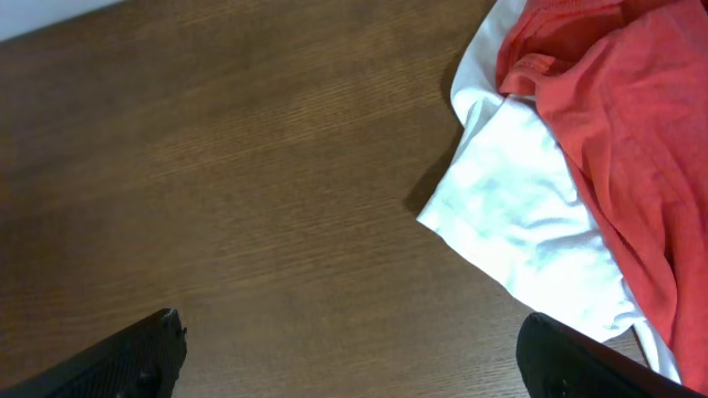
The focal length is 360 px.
(1) Is the white garment located at x=507, y=213 still farther away than 0.06 metres along the line the tool tip is pointing?
A. Yes
B. No
Solution: A
(2) To line the hand up with the cloth located at x=615, y=75, how far left or right, and how far up or down?
A. left: 0.153 metres and up: 0.050 metres
B. right: 0.153 metres and down: 0.050 metres
C. left: 0.153 metres and down: 0.050 metres
D. right: 0.153 metres and up: 0.050 metres
Solution: D
(3) need to line the fingers up with the white garment located at x=507, y=213, which way, left or right?
A. right
B. left
Solution: A
